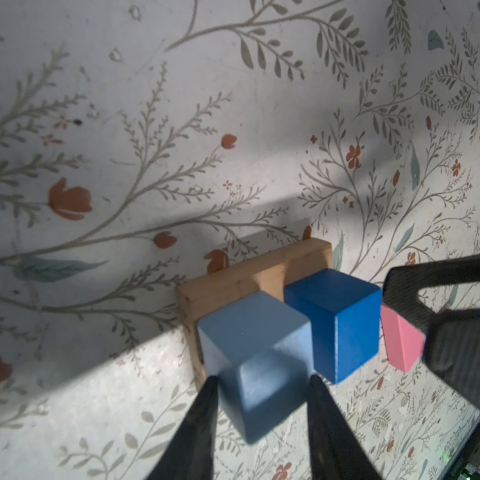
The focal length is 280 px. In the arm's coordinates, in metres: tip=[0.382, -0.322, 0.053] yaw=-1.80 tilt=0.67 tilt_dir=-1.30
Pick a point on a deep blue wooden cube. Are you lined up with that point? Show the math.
Deep blue wooden cube: pixel (340, 301)
Where the gripper would land, going straight down: (260, 394)
Offset right in the image ~ 0.036 m
Offset up in the image ~ 0.024 m
Image right, in the arm's axes = (cos(yaw), sin(yaw)) = (cos(-1.80), sin(-1.80)) = (-0.227, -0.974)
Image up, in the arm's axes = (-sin(yaw), cos(yaw)) = (0.974, -0.227)
Move = offset right * image right + offset up * image up = 0.036 * (-0.227, -0.974) + 0.024 * (0.974, -0.227) = (0.015, -0.041) m
Goal = tip + move = (0.382, -0.322) + (0.015, -0.041) = (0.397, -0.363) m
Length of the move = sqrt(0.015**2 + (-0.041)**2) = 0.044 m
Lined up (within 0.02 m)? 0.044 >= 0.02, so no
